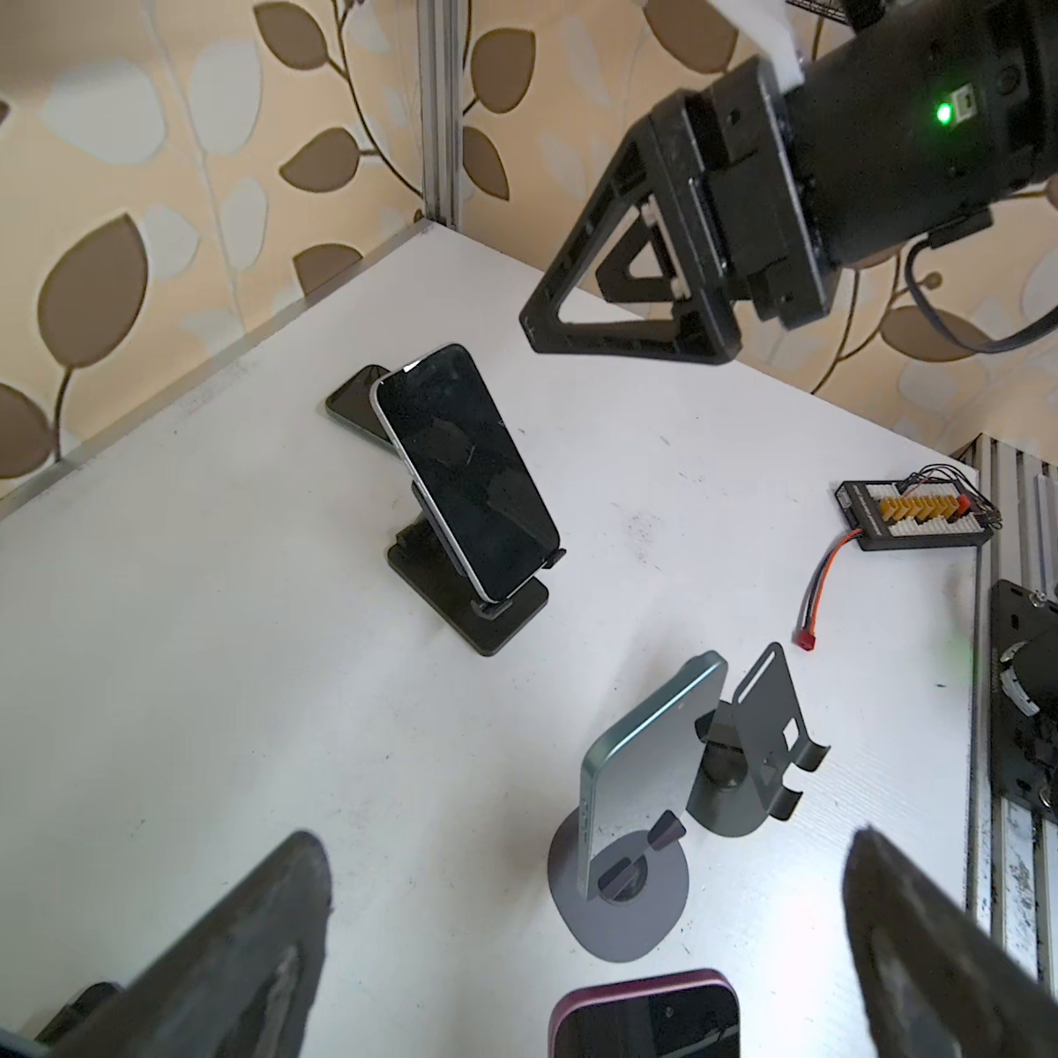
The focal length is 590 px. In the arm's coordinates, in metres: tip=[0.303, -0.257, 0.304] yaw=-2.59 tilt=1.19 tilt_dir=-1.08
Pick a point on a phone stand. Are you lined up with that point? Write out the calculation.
Phone stand: at (747, 718)
Where the gripper would land if lowered straight down: (507, 1008)
Offset right in the image ~ 0.118 m
Offset up in the image ~ 0.116 m
Image right, in the arm's axes = (cos(yaw), sin(yaw)) = (cos(-2.59), sin(-2.59)) = (-0.852, -0.524)
Image up, in the arm's axes = (-sin(yaw), cos(yaw)) = (0.524, -0.852)
Move = offset right * image right + offset up * image up = 0.118 * (-0.852, -0.524) + 0.116 * (0.524, -0.852) = (-0.040, -0.161) m
New position = tip + move = (0.303, -0.257) + (-0.040, -0.161) = (0.263, -0.418) m
Length of the move = sqrt((-0.040)**2 + (-0.161)**2) = 0.166 m
Lined up (within 0.02 m)? 0.166 >= 0.02, so no
